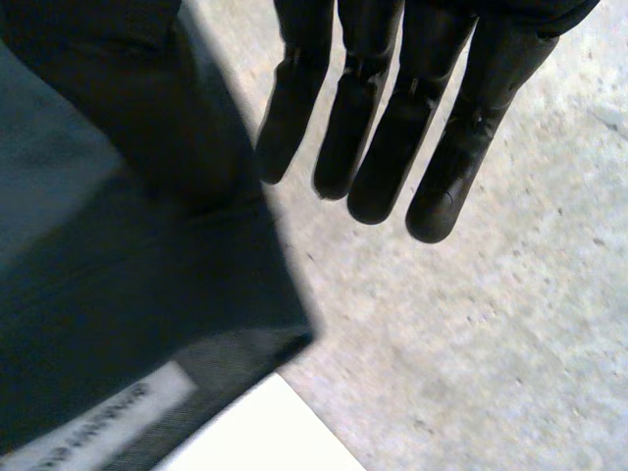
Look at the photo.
1. Between the spot at pixel (227, 451) and the spot at pixel (521, 317), which is at greater depth?
The spot at pixel (521, 317)
2. How much distance separates the camera from the spot at pixel (435, 255), in centimeters?
54.1 centimetres
3. Not the pixel distance, the real one: how far is the spot at pixel (435, 255) from the spot at pixel (578, 330), in centimeters?
19.8 centimetres
4. If I'm looking through this camera, how far away is the spot at pixel (490, 357), in centimeters?
51.7 centimetres
5. What's the 3D distance the spot at pixel (490, 357) to the spot at pixel (351, 434), in centimeters?
22.8 centimetres
6. Tell me the distance from the viewpoint to the spot at pixel (289, 416). Report lengths in centimeters.
53.0 centimetres
7. how far apart the spot at pixel (521, 317) and the spot at pixel (227, 451)
Report lengths in centimeters.
39.8 centimetres
